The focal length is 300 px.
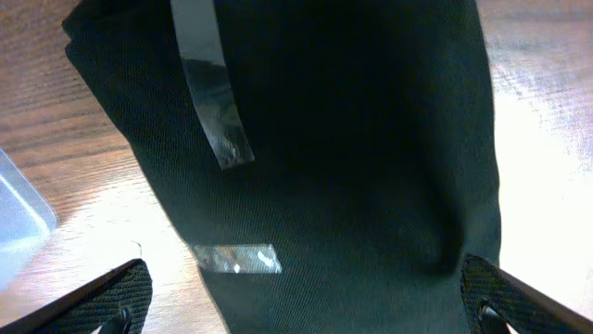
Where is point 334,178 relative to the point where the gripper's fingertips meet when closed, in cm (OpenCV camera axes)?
(1.8, -2.9, 4.1)

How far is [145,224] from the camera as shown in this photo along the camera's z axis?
0.177 m

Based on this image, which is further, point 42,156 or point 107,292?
point 42,156

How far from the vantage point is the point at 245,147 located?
13.2 cm

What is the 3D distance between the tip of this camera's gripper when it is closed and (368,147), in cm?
6.4

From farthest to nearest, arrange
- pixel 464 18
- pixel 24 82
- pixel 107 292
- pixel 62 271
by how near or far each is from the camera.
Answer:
1. pixel 62 271
2. pixel 24 82
3. pixel 464 18
4. pixel 107 292

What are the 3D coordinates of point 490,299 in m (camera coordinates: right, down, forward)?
(0.048, 0.033, 0.073)

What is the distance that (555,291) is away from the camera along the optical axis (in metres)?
0.177

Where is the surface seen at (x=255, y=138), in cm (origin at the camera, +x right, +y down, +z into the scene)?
(-1.7, -1.2, 13.0)

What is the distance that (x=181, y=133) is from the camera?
130 mm

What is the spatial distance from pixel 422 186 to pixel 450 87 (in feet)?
0.145

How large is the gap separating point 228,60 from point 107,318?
0.091 meters

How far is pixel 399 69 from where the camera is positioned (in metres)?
0.113

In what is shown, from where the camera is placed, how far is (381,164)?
0.132 metres

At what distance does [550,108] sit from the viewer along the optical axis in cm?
12.4

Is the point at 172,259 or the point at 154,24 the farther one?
the point at 172,259

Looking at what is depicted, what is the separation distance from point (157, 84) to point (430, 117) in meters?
0.111

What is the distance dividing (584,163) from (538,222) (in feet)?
0.115

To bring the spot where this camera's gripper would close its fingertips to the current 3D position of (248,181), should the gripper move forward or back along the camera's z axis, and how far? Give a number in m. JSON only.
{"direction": "forward", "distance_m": 0.043}

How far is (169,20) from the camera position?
0.110 metres

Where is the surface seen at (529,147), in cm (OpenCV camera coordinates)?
(10.6, -0.8, 13.3)

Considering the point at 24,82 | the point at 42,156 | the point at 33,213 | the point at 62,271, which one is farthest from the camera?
the point at 62,271

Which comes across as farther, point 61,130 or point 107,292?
point 61,130

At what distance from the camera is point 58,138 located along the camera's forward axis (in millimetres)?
152

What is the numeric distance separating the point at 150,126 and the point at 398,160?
10.9cm

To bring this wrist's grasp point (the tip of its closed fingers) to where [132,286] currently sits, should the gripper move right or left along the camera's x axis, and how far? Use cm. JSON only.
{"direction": "left", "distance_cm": 4.3}

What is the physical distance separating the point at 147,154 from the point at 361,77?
0.329 feet
